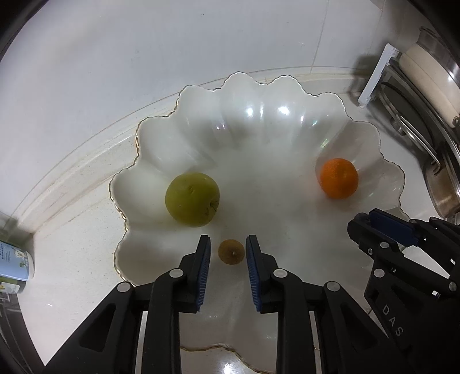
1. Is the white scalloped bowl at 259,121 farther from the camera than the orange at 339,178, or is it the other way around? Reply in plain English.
The white scalloped bowl, I'd say.
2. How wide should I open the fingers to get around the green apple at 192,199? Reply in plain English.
Somewhere near 1.8 inches.
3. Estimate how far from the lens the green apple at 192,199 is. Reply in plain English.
Roughly 5.4 inches from the viewpoint.
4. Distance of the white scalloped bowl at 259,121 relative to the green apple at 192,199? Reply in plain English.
That's roughly 5.1 inches.
